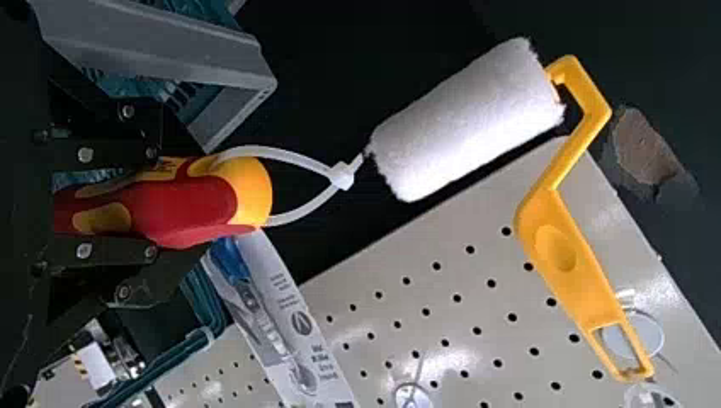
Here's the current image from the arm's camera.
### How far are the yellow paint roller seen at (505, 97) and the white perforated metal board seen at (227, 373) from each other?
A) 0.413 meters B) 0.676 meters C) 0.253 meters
A

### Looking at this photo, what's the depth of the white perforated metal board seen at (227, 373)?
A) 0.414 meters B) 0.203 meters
A

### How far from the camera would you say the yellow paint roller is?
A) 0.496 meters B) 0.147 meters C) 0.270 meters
B

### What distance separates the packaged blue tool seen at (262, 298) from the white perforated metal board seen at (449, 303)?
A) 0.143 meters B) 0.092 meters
A

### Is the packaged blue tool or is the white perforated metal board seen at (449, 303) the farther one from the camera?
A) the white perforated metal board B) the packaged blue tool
A

